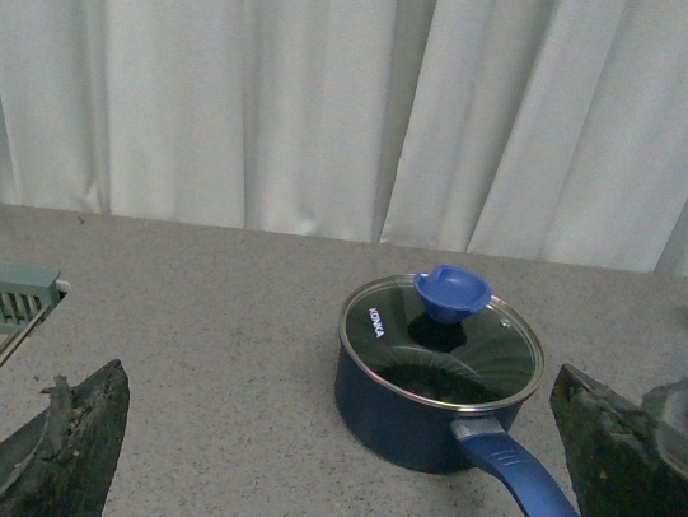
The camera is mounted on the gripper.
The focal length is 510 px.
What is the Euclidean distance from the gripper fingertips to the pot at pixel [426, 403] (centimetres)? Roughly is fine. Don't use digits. twenty-eight centimetres
